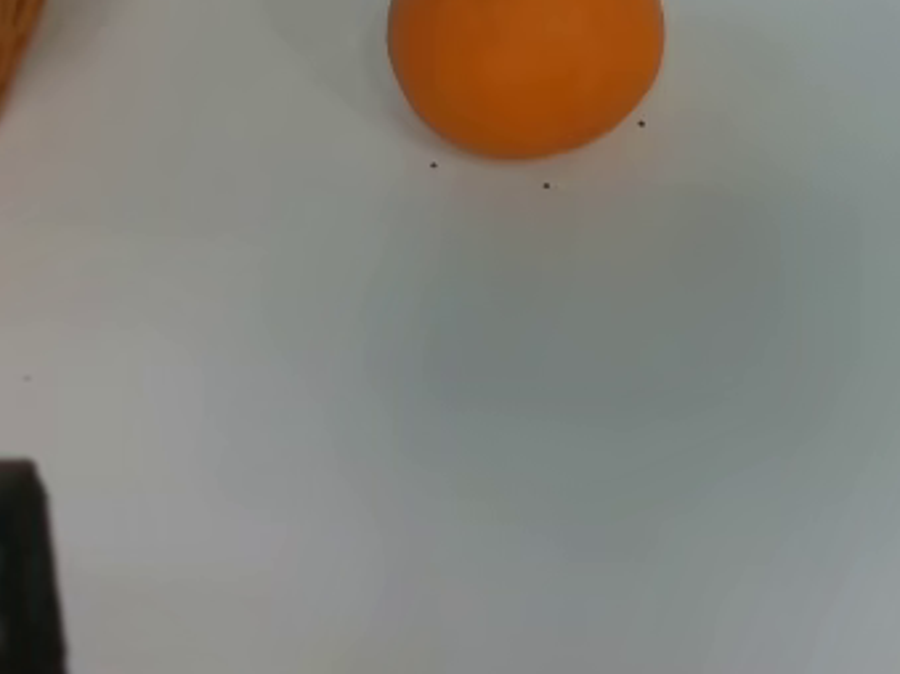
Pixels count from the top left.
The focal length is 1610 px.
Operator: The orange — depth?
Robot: 46.5 cm.
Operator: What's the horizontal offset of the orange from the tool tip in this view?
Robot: About 1.8 cm left.
